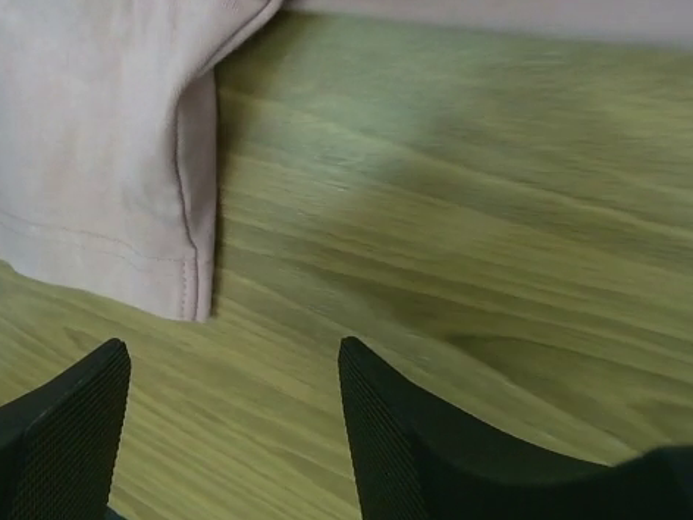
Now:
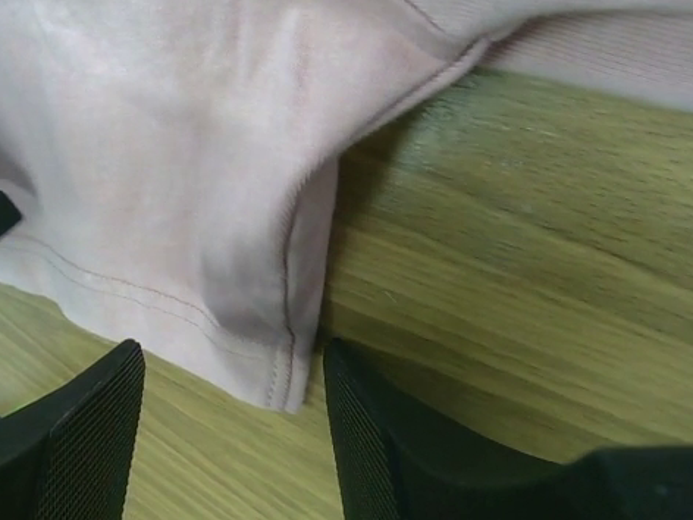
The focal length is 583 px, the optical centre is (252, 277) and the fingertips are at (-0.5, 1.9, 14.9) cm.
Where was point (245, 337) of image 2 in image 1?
[159, 256]
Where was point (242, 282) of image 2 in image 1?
[150, 204]
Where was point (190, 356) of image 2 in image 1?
[120, 287]
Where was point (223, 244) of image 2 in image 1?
[134, 174]
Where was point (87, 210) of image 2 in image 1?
[31, 170]
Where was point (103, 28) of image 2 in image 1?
[35, 8]
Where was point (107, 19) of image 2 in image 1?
[38, 0]
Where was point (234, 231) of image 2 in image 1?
[140, 159]
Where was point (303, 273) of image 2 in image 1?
[194, 186]
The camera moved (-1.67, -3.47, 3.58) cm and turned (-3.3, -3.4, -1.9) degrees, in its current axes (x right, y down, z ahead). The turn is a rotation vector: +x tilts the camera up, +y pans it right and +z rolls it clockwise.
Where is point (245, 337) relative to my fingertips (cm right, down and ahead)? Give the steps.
Match in image 1: (159, 256)
Lens distortion: small
Without the rotation = (159, 256) rotated by (3.3, 3.4, 1.9) degrees = (195, 220)
Parallax in y = 220 − 337 = -117 px
Pixels from centre = 220 − 277 = -57 px
Depth = (focal length × move down − pixels from centre × move ahead) ÷ parallax = (583 × (-3.47) − (-57) × 3.58) ÷ (-117) = (-2023.01 − (-204.06)) ÷ (-117) = -1818.95 ÷ (-117) = 15.5 cm
Right of the camera = (x − centre x) × depth ÷ focal length = (245 − 252) × 15.5 ÷ 583 = -0.2 cm
Down from the camera = (y − centre y) × depth ÷ focal length = (337 − 277) × 15.5 ÷ 583 = 1.6 cm
Offset = (right, down, depth) − fingertips = (-0.2, 1.6, 15.5) − (-0.5, 1.9, 14.9) = (0.3, -0.3, 0.6) cm
Between the fingers? maybe
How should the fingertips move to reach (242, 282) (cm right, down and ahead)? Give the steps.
Match in image 1: (150, 204)
Lens distortion: small
Without the rotation = (150, 204) rotated by (3.3, 3.4, 1.9) degrees = (188, 168)
Parallax in y = 168 − 282 = -114 px
Pixels from centre = 168 − 277 = -109 px
Depth = (focal length × move down − pixels from centre × move ahead) ÷ parallax = (583 × (-3.47) − (-109) × 3.58) ÷ (-114) = (-2023.01 − (-390.22)) ÷ (-114) = -1632.79 ÷ (-114) = 14.3 cm
Right of the camera = (x − centre x) × depth ÷ focal length = (242 − 252) × 14.3 ÷ 583 = -0.2 cm
Down from the camera = (y − centre y) × depth ÷ focal length = (282 − 277) × 14.3 ÷ 583 = 0.1 cm
Offset = (right, down, depth) − fingertips = (-0.2, 0.1, 14.3) − (-0.5, 1.9, 14.9) = (0.3, -1.8, -0.6) cm
Between the fingers? maybe
